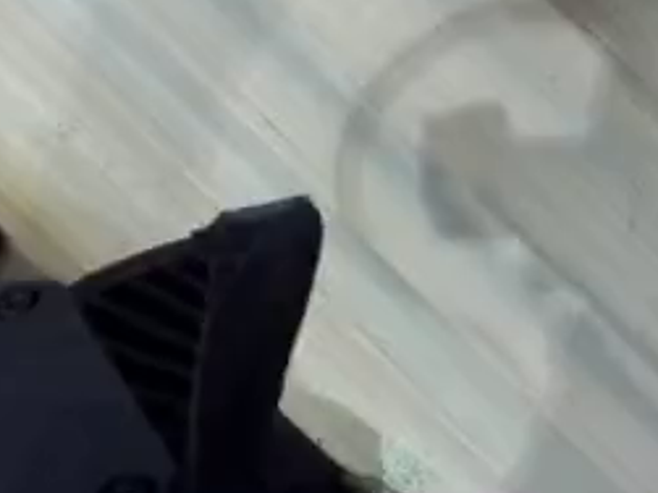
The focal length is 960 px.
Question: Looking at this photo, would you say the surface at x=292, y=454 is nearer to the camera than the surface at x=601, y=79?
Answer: no

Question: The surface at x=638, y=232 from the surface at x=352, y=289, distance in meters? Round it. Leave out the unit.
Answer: 0.15

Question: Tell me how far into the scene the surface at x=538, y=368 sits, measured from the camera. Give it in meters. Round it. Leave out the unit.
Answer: 0.49

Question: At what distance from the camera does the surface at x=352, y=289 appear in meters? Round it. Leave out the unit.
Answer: 0.49

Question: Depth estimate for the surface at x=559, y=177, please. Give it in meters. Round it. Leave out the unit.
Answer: 0.45

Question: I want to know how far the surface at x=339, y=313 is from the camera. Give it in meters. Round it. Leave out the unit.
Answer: 0.50

